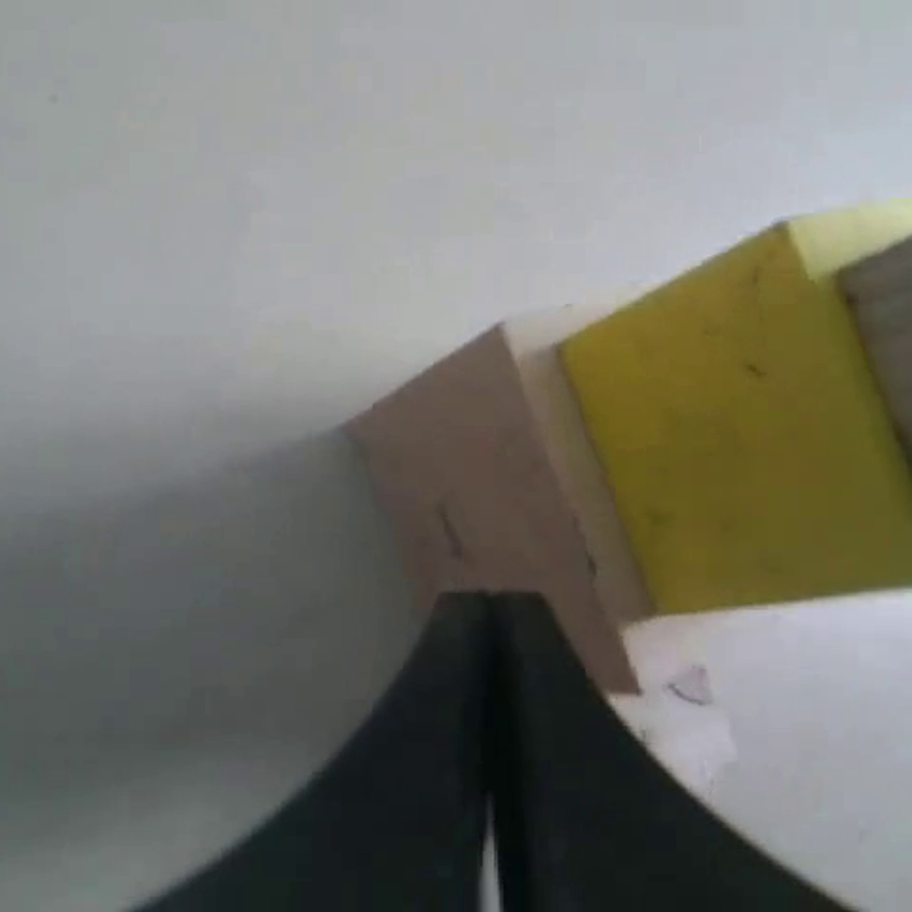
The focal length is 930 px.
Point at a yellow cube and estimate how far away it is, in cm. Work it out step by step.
Location: (741, 428)
Endpoints: (765, 231), (836, 591)
Apparent size = sqrt((836 - 765)^2 + (591 - 231)^2) = 367 px
True size: about 5.7 cm
Distance from the camera = focal length * true size / apparent size = 930 * 5.7 / 367 = 14.4 cm
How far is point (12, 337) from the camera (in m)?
0.212
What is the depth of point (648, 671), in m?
0.178
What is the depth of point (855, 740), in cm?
31.6
